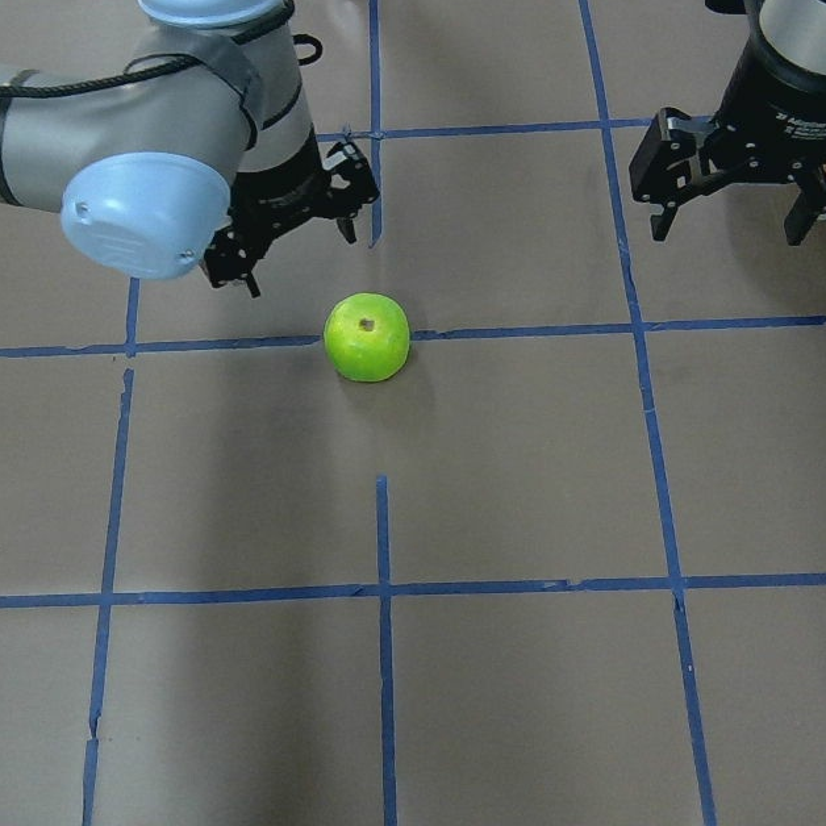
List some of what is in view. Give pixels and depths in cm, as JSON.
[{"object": "green apple", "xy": [367, 337], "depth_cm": 81.2}]
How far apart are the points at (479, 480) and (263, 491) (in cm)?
19.4
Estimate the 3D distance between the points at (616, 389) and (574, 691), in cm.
26.9
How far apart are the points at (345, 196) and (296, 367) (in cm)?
20.3
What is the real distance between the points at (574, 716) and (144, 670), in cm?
35.5
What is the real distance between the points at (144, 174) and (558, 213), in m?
0.574
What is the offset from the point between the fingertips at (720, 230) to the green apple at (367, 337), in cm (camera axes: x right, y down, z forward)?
-24.4, 7.1, 17.2
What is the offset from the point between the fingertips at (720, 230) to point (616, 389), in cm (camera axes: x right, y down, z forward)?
-1.4, 11.9, 20.9
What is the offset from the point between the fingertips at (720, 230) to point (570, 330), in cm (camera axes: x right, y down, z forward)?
-5.1, 6.4, 23.4
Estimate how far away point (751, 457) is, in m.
0.817
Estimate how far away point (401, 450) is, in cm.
83.4
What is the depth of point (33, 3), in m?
1.090
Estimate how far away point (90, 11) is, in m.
1.083
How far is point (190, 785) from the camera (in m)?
0.731
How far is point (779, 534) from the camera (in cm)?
78.6
